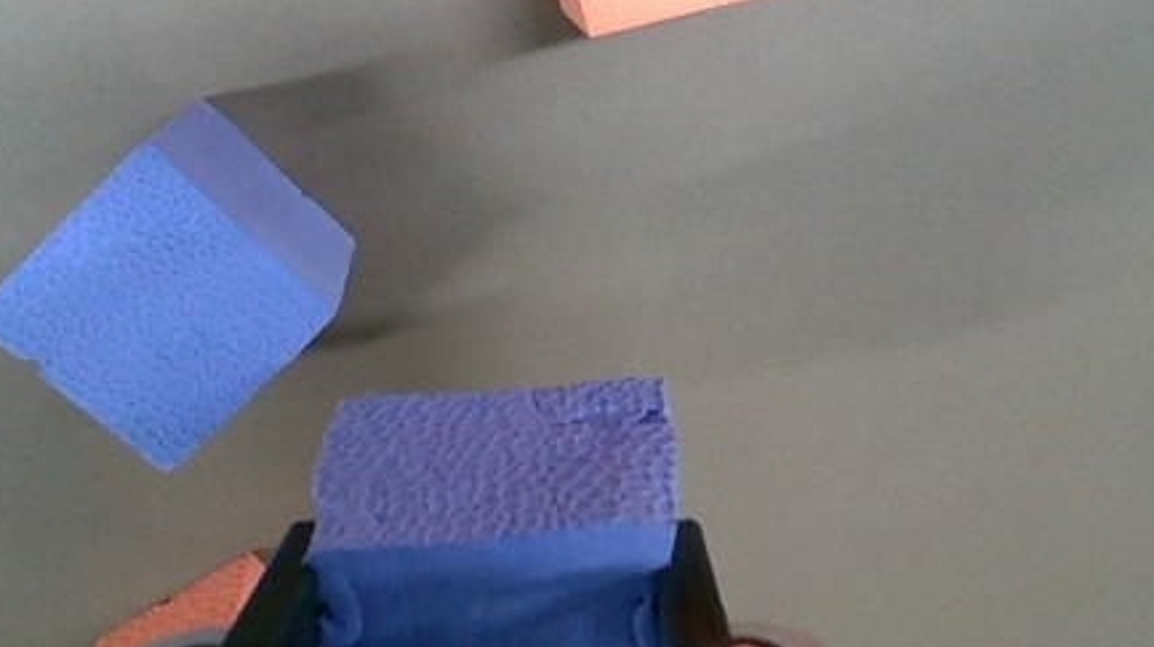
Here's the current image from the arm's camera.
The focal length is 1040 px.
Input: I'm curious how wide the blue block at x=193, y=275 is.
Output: 74 mm
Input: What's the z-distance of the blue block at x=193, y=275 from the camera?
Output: 235 mm
